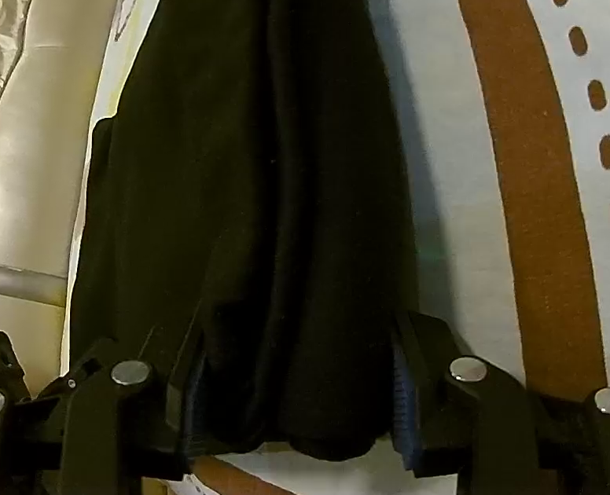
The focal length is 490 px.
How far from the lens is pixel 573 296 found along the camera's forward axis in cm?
8.3

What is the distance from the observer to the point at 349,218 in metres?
0.109

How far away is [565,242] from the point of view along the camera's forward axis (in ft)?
0.280

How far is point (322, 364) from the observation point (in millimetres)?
100

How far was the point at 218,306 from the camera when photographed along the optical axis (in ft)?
0.338

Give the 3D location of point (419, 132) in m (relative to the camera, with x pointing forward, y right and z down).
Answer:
(0.124, 0.031, -0.030)

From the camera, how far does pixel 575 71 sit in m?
0.083

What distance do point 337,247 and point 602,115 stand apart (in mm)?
62

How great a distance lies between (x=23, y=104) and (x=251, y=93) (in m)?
1.251

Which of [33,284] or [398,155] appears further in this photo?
[33,284]

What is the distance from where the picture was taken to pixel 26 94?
1093 mm

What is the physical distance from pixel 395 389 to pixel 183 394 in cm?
4.2

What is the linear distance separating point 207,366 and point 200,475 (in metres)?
0.173

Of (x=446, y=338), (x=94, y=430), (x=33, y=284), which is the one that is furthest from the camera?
(x=33, y=284)

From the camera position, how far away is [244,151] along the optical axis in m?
0.115

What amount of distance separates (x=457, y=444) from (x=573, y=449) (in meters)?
0.021

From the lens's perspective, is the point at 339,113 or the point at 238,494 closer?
the point at 339,113

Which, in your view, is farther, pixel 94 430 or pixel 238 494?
pixel 238 494

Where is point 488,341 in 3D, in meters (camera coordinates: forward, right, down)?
(0.100, 0.040, 0.022)

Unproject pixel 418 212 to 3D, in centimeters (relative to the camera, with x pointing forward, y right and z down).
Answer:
(12.3, 2.9, -0.9)

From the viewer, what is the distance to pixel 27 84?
43.30 inches

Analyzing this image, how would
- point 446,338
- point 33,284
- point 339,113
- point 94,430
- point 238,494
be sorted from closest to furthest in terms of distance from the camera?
1. point 94,430
2. point 446,338
3. point 339,113
4. point 238,494
5. point 33,284
